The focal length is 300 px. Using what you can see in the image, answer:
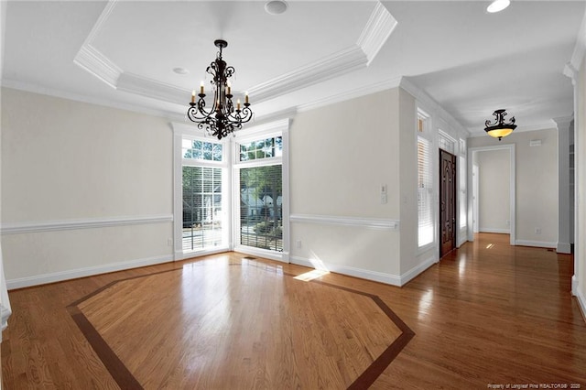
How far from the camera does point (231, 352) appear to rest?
2477 millimetres

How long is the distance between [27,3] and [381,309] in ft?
14.2

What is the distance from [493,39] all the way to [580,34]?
0.75m

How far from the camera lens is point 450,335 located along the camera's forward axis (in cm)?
273

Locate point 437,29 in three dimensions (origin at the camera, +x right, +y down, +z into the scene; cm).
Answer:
(137, -156, 286)

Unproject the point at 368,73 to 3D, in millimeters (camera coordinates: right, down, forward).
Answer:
(955, -1534, 3820)

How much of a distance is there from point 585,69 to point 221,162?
5.57 meters

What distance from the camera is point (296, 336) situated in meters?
2.74

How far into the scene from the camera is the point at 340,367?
2275 mm

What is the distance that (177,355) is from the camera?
7.99ft

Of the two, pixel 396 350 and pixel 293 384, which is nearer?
pixel 293 384

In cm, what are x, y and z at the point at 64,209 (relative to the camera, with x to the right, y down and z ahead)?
(-332, 21, 439)

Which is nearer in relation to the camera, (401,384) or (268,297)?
(401,384)

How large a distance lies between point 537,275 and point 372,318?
10.7 ft

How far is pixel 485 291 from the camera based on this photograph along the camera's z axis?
3.87 metres

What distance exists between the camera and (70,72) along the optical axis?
3777 millimetres

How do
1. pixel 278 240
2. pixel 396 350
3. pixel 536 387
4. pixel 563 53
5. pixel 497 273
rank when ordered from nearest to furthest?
pixel 536 387
pixel 396 350
pixel 563 53
pixel 497 273
pixel 278 240

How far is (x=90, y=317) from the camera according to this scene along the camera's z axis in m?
3.15

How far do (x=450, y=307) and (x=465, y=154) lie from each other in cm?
543

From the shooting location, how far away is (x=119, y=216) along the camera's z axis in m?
4.92

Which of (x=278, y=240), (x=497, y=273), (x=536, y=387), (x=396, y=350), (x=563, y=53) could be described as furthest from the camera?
(x=278, y=240)

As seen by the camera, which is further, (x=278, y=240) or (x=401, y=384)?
(x=278, y=240)

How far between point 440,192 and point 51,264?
6458mm
